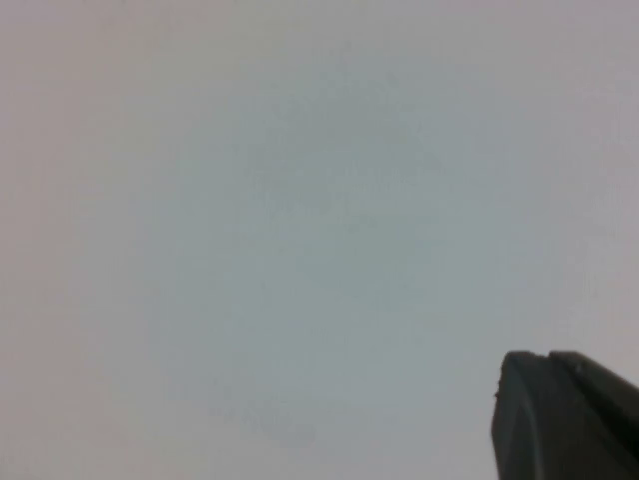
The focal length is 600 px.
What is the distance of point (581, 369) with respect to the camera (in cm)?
10.4

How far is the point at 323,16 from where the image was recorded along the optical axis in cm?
33.6

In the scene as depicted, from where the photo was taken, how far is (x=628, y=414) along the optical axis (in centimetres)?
8.9

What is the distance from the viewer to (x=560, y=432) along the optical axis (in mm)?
83

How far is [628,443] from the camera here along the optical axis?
0.086 m

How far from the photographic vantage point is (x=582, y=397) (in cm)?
9.4

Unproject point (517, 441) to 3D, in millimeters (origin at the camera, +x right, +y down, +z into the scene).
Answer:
(34, 32, 101)

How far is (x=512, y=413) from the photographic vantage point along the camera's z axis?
0.345ft

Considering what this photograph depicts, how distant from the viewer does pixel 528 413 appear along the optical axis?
0.093 metres

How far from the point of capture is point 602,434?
0.083 metres
